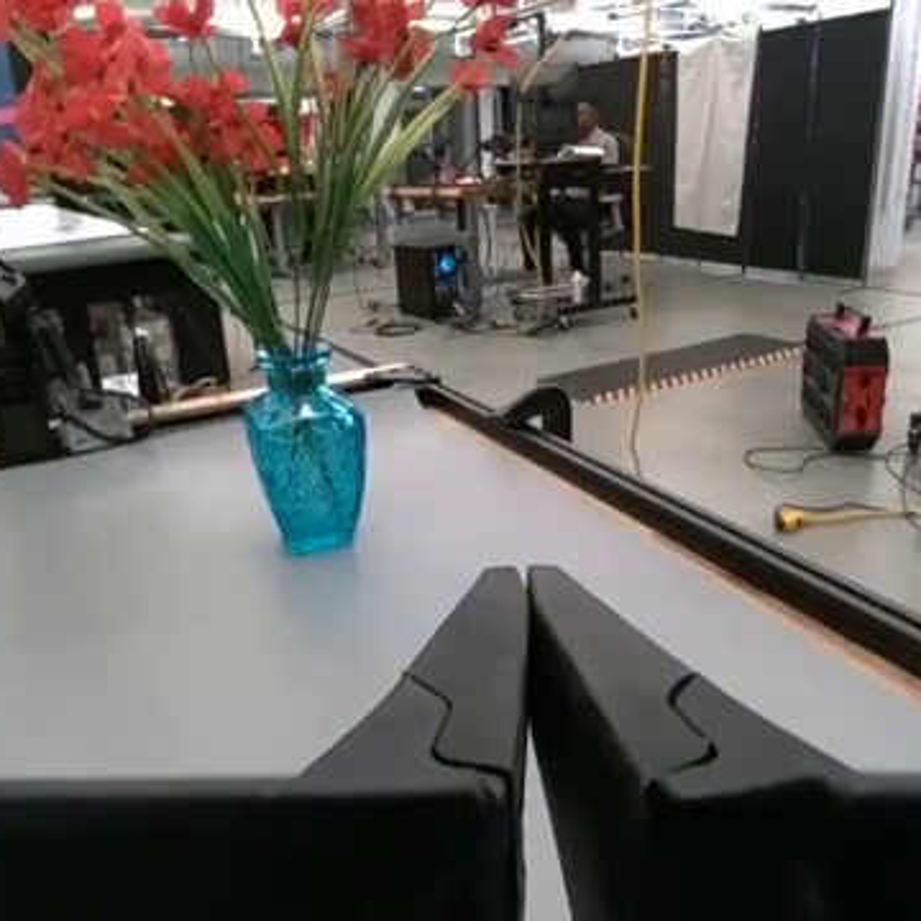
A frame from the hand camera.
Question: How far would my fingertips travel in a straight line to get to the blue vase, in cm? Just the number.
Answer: 42.4

